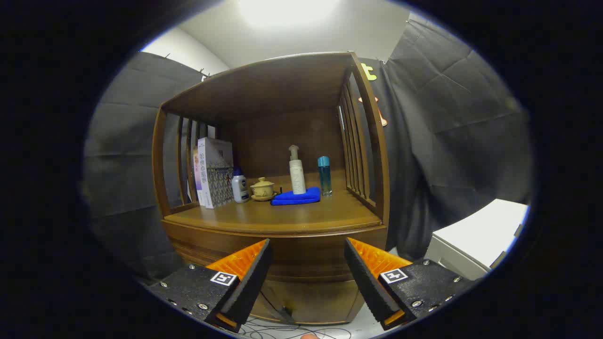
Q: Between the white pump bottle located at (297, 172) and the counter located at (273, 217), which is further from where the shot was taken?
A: The white pump bottle is the farther one.
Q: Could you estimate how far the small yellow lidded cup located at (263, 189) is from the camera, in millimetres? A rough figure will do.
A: Around 476 mm.
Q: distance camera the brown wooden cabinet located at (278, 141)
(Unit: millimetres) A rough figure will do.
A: 588 mm, roughly.
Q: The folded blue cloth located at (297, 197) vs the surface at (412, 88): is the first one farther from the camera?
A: No
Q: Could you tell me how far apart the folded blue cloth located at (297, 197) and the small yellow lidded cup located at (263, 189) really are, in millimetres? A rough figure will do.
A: They're about 124 mm apart.
